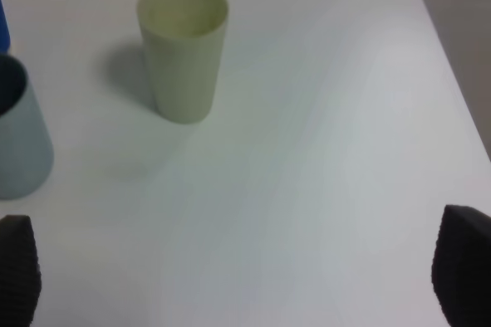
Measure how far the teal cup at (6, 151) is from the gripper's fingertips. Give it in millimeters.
~277 millimetres
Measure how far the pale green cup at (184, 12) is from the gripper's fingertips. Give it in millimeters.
~333 millimetres
